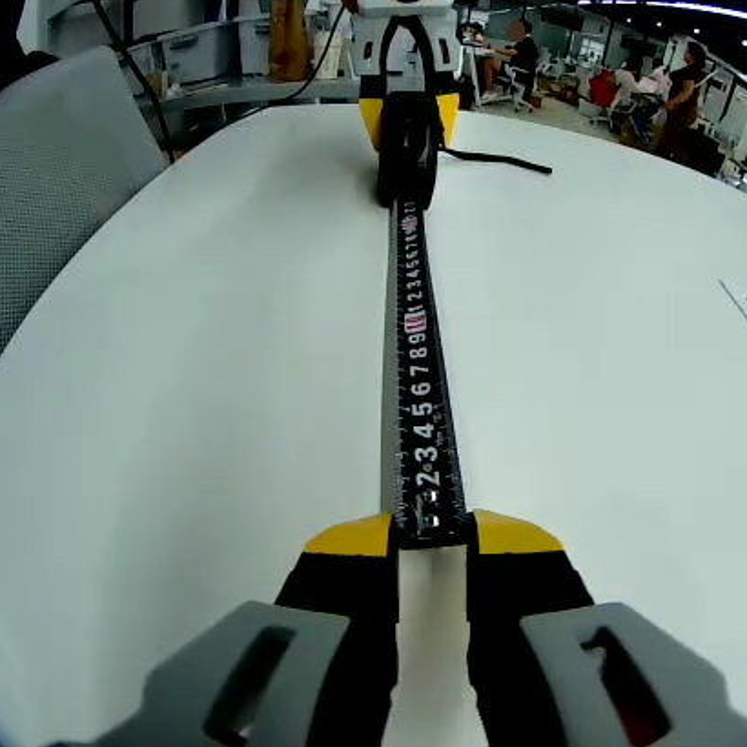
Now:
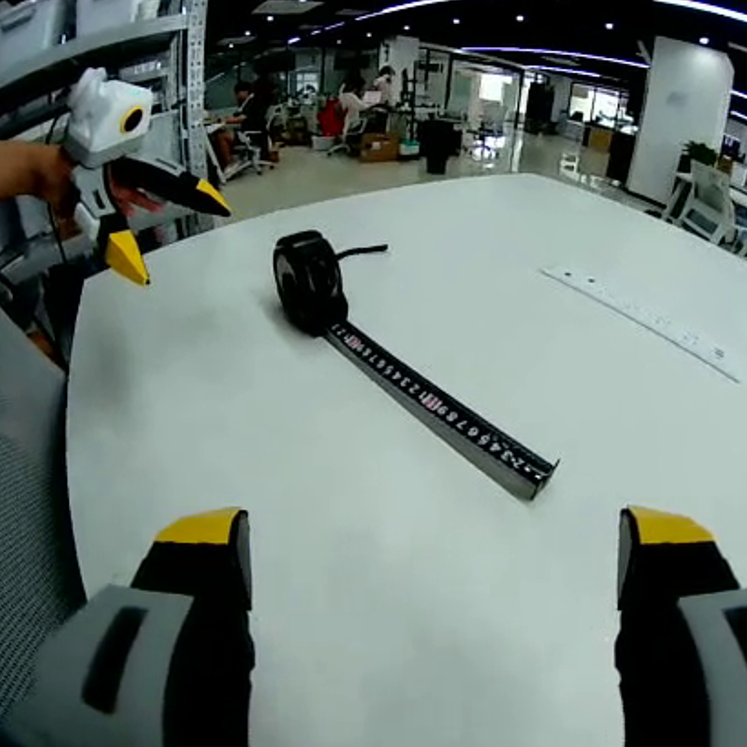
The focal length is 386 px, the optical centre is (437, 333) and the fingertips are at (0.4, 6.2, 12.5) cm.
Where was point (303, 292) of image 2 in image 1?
[392, 149]
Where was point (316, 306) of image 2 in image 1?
[400, 173]
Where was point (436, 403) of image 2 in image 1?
[419, 326]
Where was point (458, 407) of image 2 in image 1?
[435, 345]
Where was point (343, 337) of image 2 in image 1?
[404, 216]
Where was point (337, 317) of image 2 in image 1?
[417, 195]
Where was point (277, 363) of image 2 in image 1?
[330, 217]
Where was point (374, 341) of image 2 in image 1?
[425, 232]
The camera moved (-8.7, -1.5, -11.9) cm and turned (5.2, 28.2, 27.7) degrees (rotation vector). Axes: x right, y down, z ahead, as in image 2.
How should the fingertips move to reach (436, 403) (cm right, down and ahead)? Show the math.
Match in image 1: (419, 326)
Lens distortion: small
With the camera's turn undone = (419, 326) rotated by (-5.2, -28.2, -27.7) degrees = (222, 424)
Shift in x = 222 - 436 = -214 px
Pixels from centre = 222 - 437 = -215 px
Depth = (focal length × move right - pixels from centre × move ahead) / shift = (386 × (-8.7) - (-215) × (-11.9)) / (-214) = (-3358.2 - 2558.5) / (-214) = -5916.7 / (-214) = 27.6 cm
Right of the camera = (x - centre x) × depth / focal length = (436 - 437) × 27.6 / 386 = -0.1 cm
Down from the camera = (y - centre y) × depth / focal length = (403 - 333) × 27.6 / 386 = 5.0 cm
From the fingertips = (right, down, depth) - fingertips = (-0.1, 5.0, 27.6) - (0.4, 6.2, 12.5) = (-0.5, -1.2, 15.1) cm
Between the fingers? no
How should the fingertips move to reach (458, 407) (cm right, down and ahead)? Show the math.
Match in image 1: (435, 345)
Lens distortion: small
With the camera's turn undone = (435, 345) rotated by (-5.2, -28.2, -27.7) degrees = (252, 433)
Shift in x = 252 - 458 = -206 px
Pixels from centre = 252 - 437 = -185 px
Depth = (focal length × move right - pixels from centre × move ahead) / shift = (386 × (-8.7) - (-185) × (-11.9)) / (-206) = (-3358.2 - 2201.5) / (-206) = -5559.7 / (-206) = 27.0 cm
Right of the camera = (x - centre x) × depth / focal length = (458 - 437) × 27.0 / 386 = 1.5 cm
Down from the camera = (y - centre y) × depth / focal length = (407 - 333) × 27.0 / 386 = 5.2 cm
From the fingertips = (right, down, depth) - fingertips = (1.5, 5.2, 27.0) - (0.4, 6.2, 12.5) = (1.1, -1.0, 14.5) cm
Between the fingers? no
